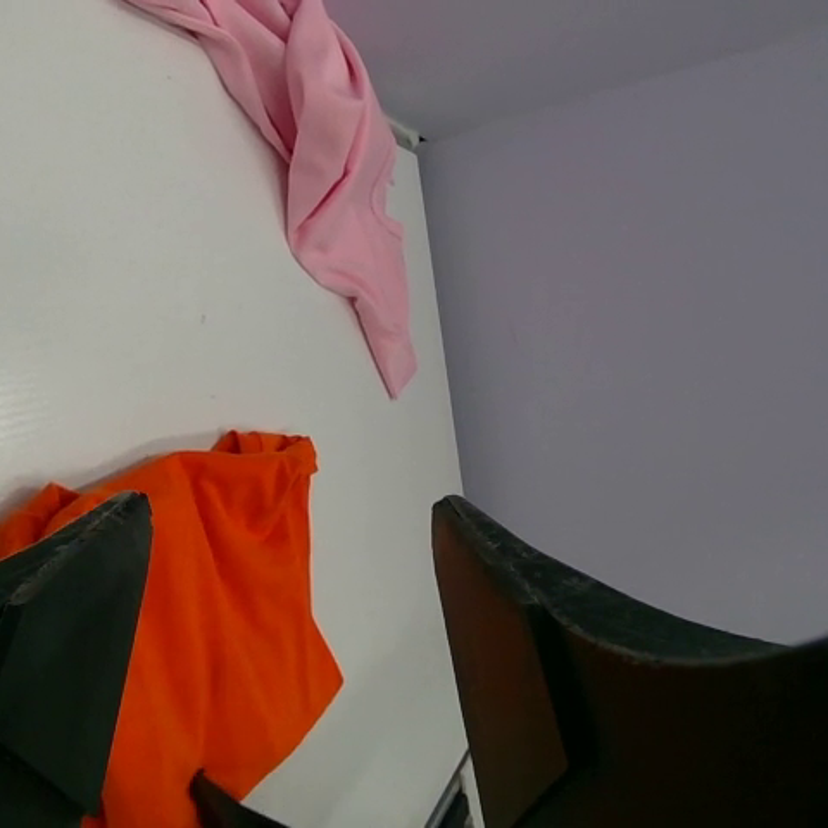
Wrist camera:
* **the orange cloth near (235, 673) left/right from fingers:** 4.2 cm left
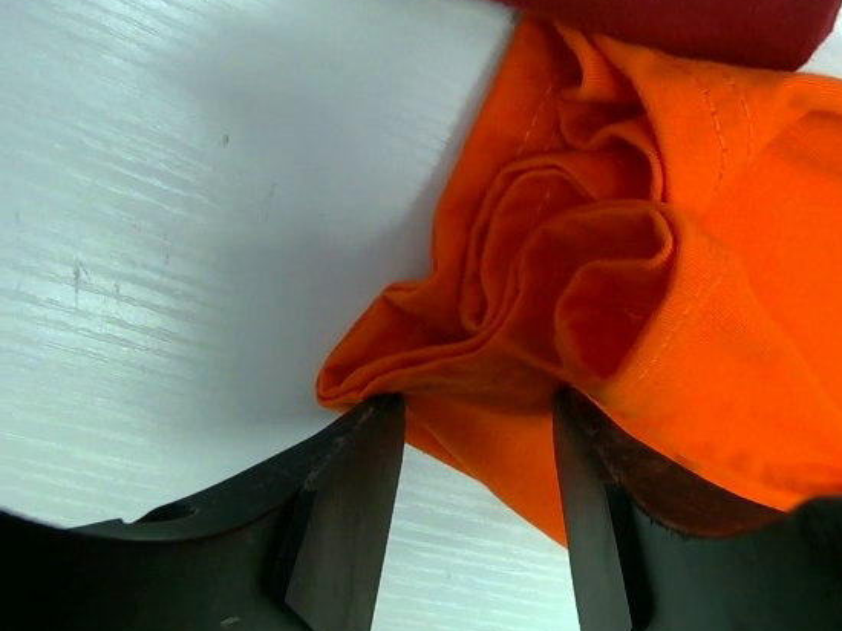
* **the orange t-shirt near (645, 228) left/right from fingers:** 3.6 cm right
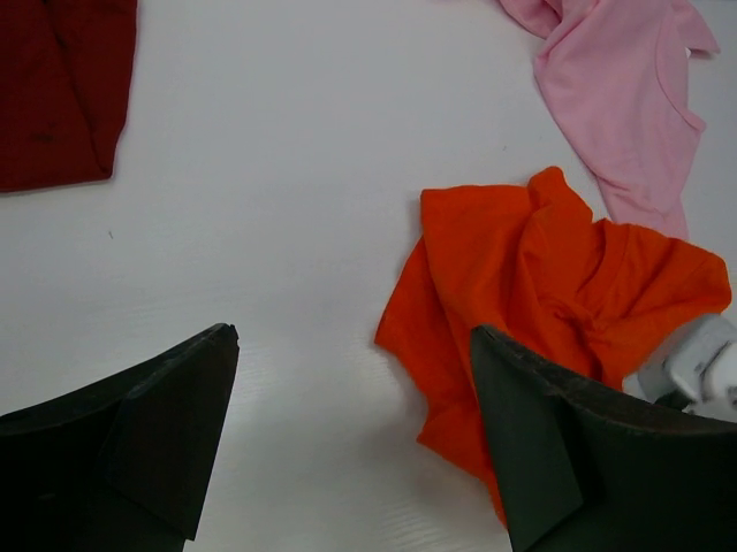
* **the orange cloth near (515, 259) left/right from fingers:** 12.6 cm right
